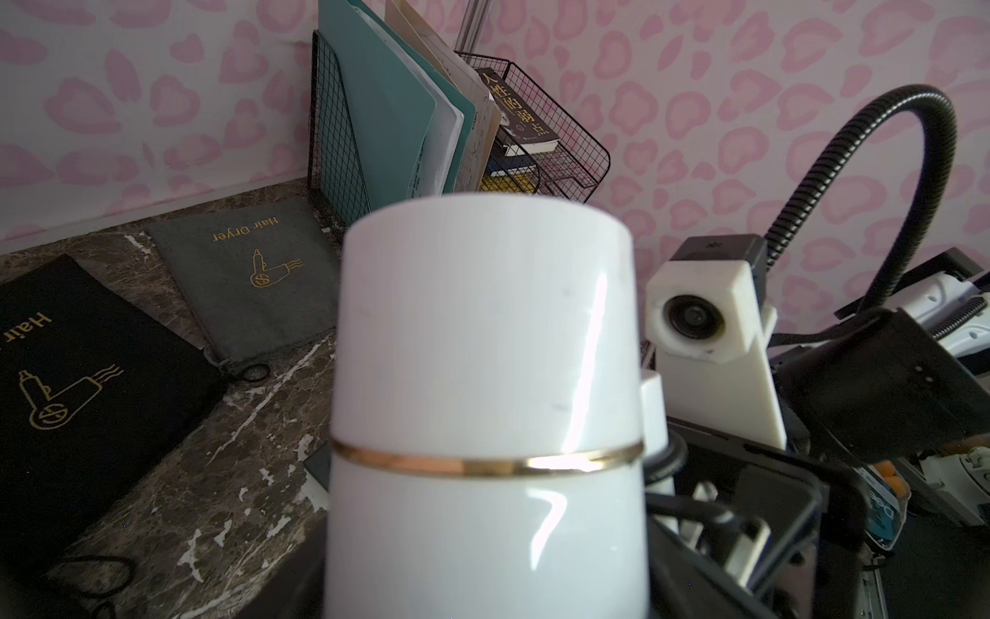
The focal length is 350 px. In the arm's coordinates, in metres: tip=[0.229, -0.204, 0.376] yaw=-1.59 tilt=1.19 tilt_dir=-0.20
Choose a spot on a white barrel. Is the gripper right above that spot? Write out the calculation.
White barrel: pixel (482, 374)
Going straight down, the gripper lands at: (483, 504)
Error right in the picture ≈ -0.021 m
Error up in the picture ≈ 0.009 m
Picture right, in the arm's axes = (cos(yaw), sin(yaw)) = (cos(-1.59), sin(-1.59)) = (-0.019, -1.000)
Picture up, in the arm's axes = (-sin(yaw), cos(yaw)) = (1.000, -0.019)
Move = error right × picture right + error up × picture up = -0.021 × (-0.019, -1.000) + 0.009 × (1.000, -0.019) = (0.009, 0.021) m
Target = tip + move = (0.229, -0.204) + (0.009, 0.021) = (0.238, -0.183) m
Length of the move = √(0.009² + 0.021²) = 0.023 m
Lined up (within 0.02 m)? 0.023 ≥ 0.02, so no
